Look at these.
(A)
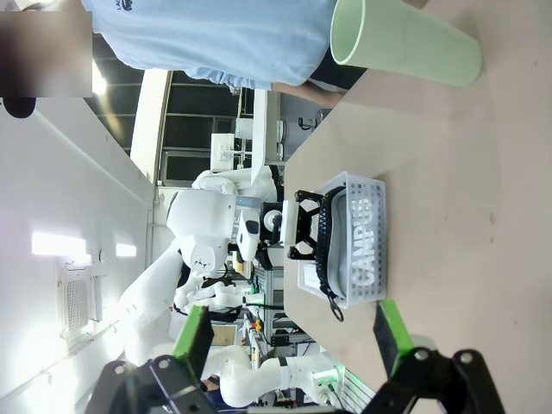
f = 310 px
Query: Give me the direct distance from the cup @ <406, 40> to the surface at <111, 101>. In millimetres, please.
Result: ~6435 millimeters.
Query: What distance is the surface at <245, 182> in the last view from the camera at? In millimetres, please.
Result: ~2463 millimeters.
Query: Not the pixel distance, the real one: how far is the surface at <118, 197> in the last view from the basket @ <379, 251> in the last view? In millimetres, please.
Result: ~4292 millimeters.
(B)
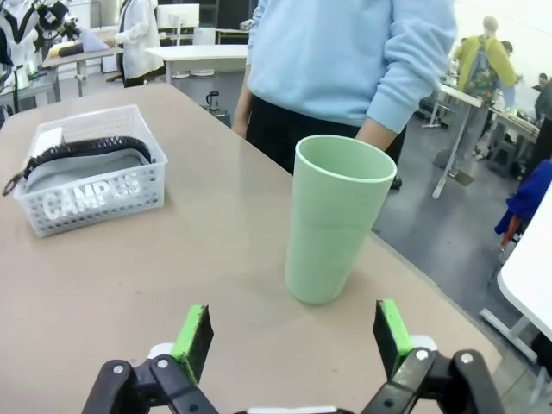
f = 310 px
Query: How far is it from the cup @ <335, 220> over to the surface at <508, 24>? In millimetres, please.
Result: ~5053 millimeters.
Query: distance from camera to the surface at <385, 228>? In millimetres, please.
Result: ~1921 millimeters.
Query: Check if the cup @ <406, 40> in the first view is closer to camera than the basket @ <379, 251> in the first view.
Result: Yes.
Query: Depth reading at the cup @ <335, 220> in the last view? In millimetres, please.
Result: ~246 millimeters.
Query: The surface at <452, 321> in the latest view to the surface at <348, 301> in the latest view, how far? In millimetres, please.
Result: ~132 millimeters.
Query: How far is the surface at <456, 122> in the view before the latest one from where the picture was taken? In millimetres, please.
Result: ~316 millimeters.
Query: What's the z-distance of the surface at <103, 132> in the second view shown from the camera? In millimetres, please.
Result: ~553 millimeters.
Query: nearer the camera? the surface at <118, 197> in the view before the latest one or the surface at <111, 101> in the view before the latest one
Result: The surface at <118, 197> in the view before the latest one.
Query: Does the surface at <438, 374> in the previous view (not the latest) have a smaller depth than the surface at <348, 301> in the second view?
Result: Yes.
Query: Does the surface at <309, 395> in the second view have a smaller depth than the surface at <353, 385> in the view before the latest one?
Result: Yes.
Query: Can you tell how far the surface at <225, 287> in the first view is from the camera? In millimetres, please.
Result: ~2863 millimeters.
